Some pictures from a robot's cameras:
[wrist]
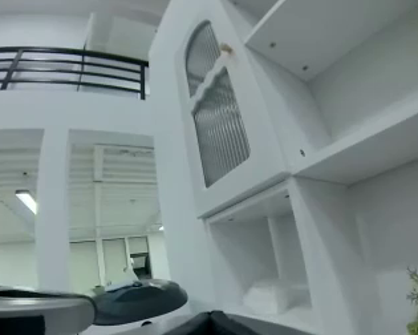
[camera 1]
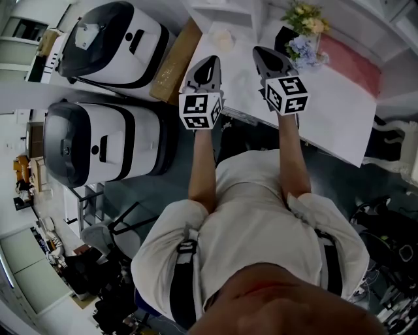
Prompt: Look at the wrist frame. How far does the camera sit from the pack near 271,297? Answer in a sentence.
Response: That's 0.34 m.

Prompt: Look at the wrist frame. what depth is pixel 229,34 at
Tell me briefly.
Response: Maybe 0.46 m.

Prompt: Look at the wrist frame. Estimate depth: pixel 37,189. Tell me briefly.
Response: Maybe 1.19 m.

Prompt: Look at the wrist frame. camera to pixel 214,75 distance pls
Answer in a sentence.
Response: Pixel 214,75 sits about 0.50 m away.

